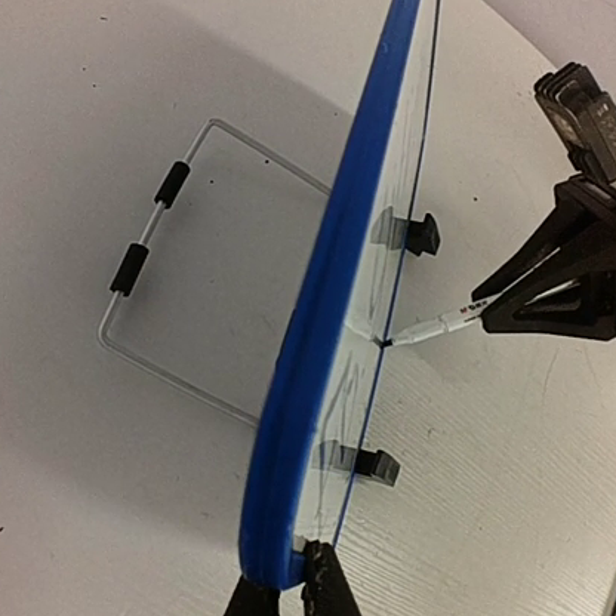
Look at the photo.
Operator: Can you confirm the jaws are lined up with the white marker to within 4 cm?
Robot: no
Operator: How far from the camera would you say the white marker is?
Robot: 25.2 cm
